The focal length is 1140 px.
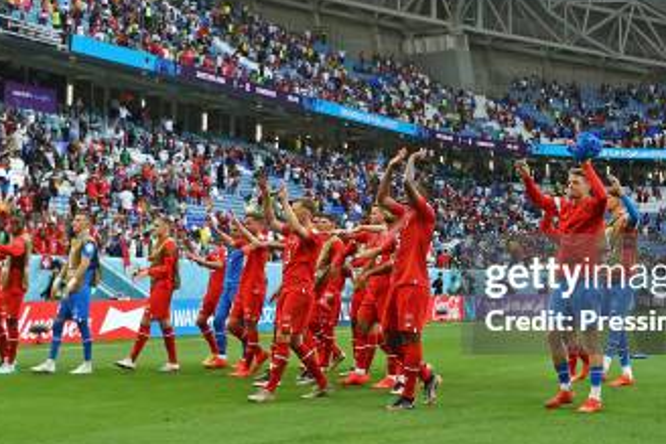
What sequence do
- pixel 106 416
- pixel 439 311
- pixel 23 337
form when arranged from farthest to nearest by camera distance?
pixel 439 311
pixel 23 337
pixel 106 416

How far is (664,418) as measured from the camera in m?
11.5

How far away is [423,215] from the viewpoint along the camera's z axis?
39.3 ft

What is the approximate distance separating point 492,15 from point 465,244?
774 inches

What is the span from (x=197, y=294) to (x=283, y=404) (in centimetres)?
2011

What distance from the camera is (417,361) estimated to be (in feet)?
40.0

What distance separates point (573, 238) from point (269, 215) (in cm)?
367

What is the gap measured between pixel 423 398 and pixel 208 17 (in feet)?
124

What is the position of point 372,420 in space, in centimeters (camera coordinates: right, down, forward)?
(39, 195, 1131)

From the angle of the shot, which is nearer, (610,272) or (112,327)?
(610,272)

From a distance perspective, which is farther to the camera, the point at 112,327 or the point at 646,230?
the point at 646,230

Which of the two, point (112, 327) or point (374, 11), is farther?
point (374, 11)

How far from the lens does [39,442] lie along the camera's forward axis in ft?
31.9

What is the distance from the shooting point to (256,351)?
16.8 metres

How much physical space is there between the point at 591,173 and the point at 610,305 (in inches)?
99.9

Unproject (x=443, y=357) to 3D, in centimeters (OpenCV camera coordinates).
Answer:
(208, 255, 2158)

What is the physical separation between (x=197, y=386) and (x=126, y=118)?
31.4 meters

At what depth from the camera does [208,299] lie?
18.9 metres

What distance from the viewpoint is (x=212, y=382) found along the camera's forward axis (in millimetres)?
15938

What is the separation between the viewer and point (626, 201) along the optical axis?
42.6ft

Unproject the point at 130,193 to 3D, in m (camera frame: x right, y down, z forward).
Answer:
(-6.35, -0.90, 35.95)

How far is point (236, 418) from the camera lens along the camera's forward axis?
11.5m

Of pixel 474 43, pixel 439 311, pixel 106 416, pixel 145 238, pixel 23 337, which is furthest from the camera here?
pixel 474 43
